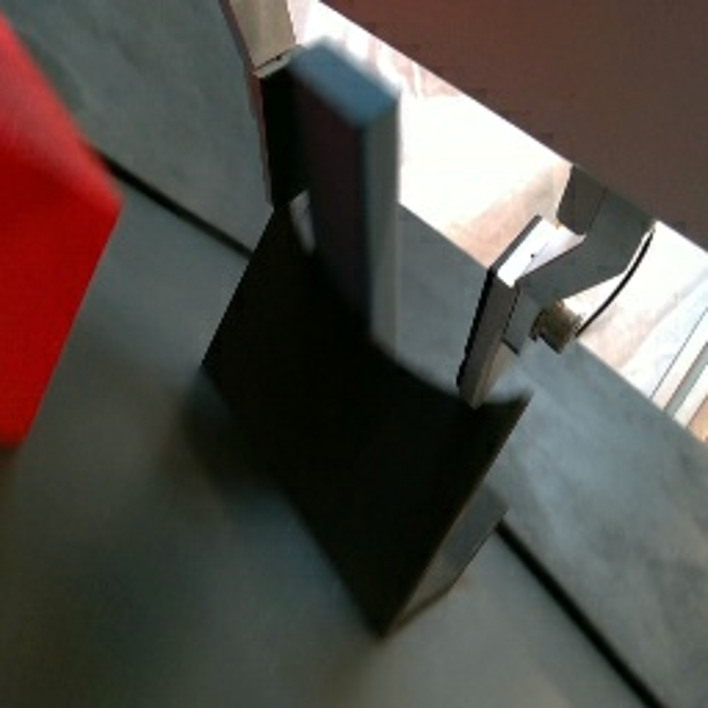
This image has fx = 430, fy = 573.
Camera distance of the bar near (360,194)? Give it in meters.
0.129 m

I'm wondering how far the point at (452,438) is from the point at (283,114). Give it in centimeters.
9.3 cm

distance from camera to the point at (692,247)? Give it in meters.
0.492 m

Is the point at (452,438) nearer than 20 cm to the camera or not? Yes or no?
yes

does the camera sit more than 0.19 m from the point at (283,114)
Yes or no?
no

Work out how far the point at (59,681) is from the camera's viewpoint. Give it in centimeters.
7.1 cm

